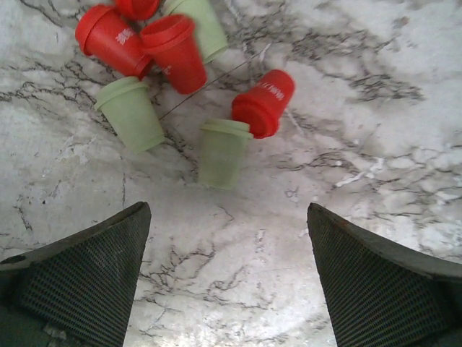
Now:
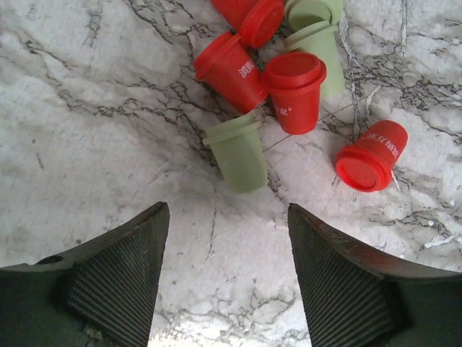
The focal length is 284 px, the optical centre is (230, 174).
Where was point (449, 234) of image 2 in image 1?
[358, 171]
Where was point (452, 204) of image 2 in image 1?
[357, 142]
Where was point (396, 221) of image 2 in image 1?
[305, 165]
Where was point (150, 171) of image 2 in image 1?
[55, 147]
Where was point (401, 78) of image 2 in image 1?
[289, 33]
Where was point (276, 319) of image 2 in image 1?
[199, 272]
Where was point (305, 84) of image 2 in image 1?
[173, 38]
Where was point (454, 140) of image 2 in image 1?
[349, 84]
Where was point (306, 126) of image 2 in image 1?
[194, 83]
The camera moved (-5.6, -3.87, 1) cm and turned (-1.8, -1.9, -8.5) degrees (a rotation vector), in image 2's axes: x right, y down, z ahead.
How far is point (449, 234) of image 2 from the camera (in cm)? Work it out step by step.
Same point in image 1: (358, 171)
Lens distortion: small
Corrected for the turn = (358, 171) rotated by (1.8, 1.9, 8.5) degrees = (369, 182)
Shift in x = 369 - 449 = -80 px
Pixels from centre = 369 - 230 = 139 px
Depth = (focal length · move right - pixels from centre · move ahead) / shift = (284 · (-5.6) - 139 · 1) / (-80) = (-1590.4 - 139) / (-80) = -1729.4 / (-80) = 21.6 cm
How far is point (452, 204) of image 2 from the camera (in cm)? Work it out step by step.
Same point in image 1: (357, 142)
Lens distortion: small
Corrected for the turn = (357, 142) rotated by (1.8, 1.9, 8.5) degrees = (373, 153)
Shift in x = 373 - 452 = -79 px
Pixels from centre = 373 - 230 = 143 px
Depth = (focal length · move right - pixels from centre · move ahead) / shift = (284 · (-5.6) - 143 · 1) / (-79) = (-1590.4 - 143) / (-79) = -1733.4 / (-79) = 21.9 cm
